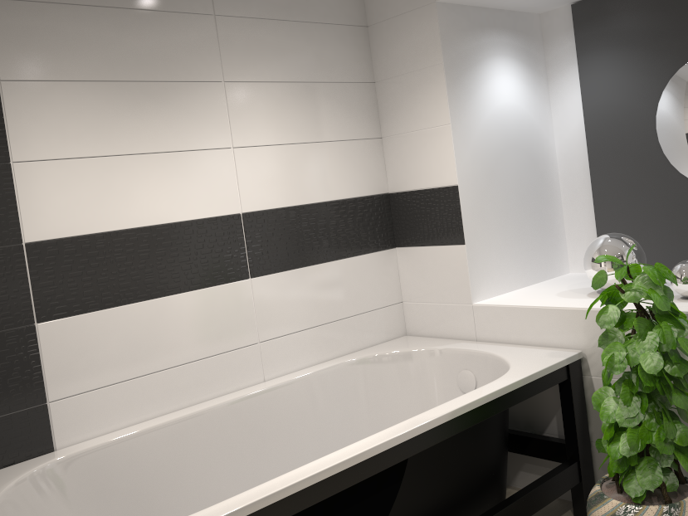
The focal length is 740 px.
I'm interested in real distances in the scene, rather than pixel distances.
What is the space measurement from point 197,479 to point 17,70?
162 cm

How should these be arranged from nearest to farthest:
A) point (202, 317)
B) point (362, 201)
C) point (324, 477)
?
1. point (324, 477)
2. point (202, 317)
3. point (362, 201)

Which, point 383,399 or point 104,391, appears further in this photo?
point 383,399

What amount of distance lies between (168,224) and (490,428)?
1.46 meters

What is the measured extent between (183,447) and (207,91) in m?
1.42

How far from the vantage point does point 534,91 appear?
149 inches

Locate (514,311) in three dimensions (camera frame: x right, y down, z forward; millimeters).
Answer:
(754, 235, 3247)

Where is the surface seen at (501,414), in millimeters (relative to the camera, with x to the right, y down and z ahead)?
(600, 594, 2819)

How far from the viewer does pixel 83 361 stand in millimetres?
2672

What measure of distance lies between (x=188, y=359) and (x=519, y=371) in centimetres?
129

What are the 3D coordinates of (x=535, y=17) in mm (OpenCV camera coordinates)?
(1011, -1267, 3818)

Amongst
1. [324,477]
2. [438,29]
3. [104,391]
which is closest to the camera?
[324,477]

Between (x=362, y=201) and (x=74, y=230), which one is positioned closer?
(x=74, y=230)

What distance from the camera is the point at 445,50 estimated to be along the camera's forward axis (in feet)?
10.9

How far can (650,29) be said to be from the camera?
341 cm

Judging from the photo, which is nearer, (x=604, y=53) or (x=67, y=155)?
(x=67, y=155)

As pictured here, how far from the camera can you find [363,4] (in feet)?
11.9

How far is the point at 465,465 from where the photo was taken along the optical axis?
2.67 m

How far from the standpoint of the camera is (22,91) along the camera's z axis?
8.33 ft

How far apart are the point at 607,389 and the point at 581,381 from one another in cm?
38

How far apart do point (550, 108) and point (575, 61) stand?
27cm

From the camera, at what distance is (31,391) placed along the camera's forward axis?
8.38ft

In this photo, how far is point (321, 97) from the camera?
11.2ft
